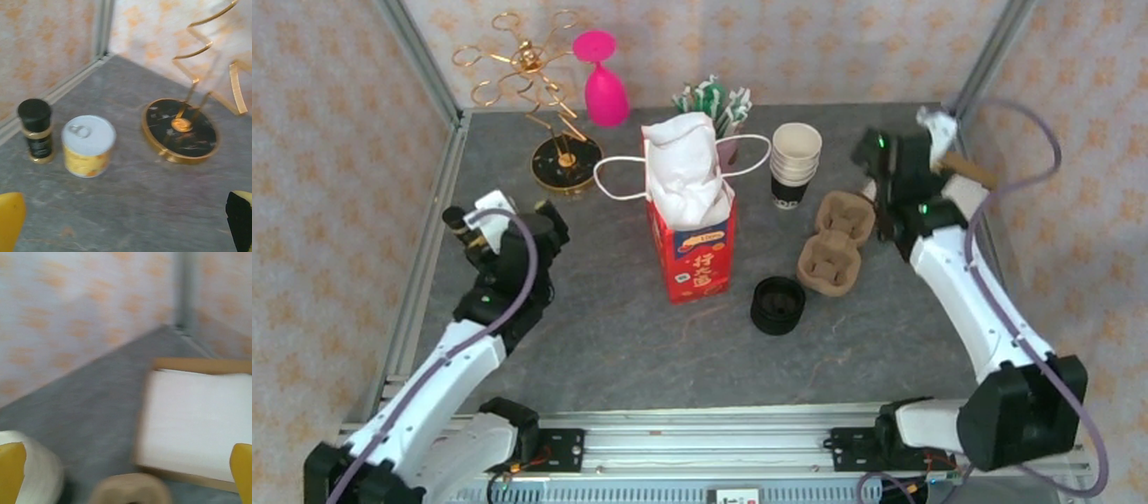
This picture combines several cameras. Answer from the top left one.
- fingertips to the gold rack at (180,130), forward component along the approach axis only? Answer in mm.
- 284 millimetres.
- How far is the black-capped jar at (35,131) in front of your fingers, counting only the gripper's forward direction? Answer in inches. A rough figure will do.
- 6 inches.
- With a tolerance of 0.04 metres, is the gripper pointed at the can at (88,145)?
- No.
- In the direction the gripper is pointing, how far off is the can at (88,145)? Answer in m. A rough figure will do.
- 0.18 metres.
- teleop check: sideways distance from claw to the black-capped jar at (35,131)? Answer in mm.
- 113 millimetres left.
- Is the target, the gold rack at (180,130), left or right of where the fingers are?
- Right.
